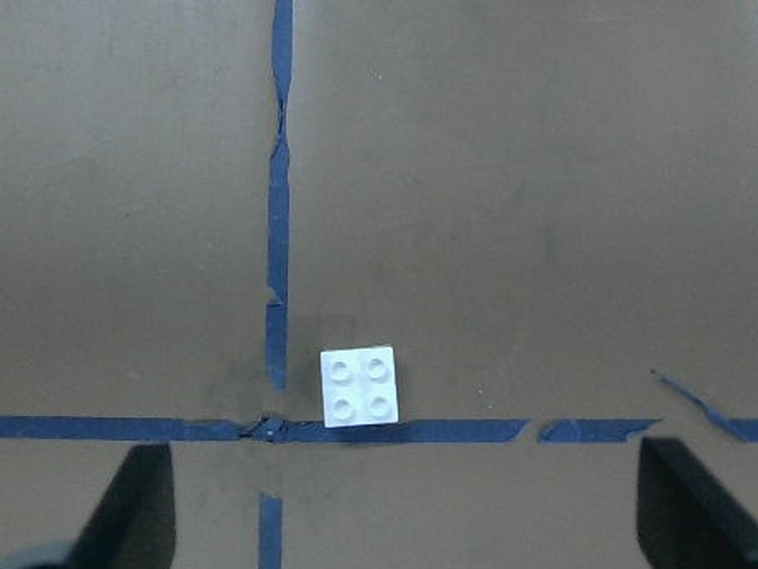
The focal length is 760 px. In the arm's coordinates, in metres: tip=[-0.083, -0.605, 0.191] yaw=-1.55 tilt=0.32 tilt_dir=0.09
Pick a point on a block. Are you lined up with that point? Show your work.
Block: pixel (359, 377)
Going straight down, the gripper lands at: (386, 403)
Gap right in the image ≈ -0.012 m
Gap up in the image ≈ 0.011 m
Image right, in the arm's axes = (cos(yaw), sin(yaw)) = (cos(-1.55), sin(-1.55)) = (0.021, -1.000)
Image up, in the arm's axes = (-sin(yaw), cos(yaw)) = (1.000, 0.021)
Move = gap right × image right + gap up × image up = -0.012 × (0.021, -1.000) + 0.011 × (1.000, 0.021) = (0.011, 0.012) m
New position = tip + move = (-0.083, -0.605) + (0.011, 0.012) = (-0.072, -0.593) m
Length of the move = √(0.011² + 0.012²) = 0.016 m
Lined up (within 0.02 m)? 0.016 < 0.02, so yes
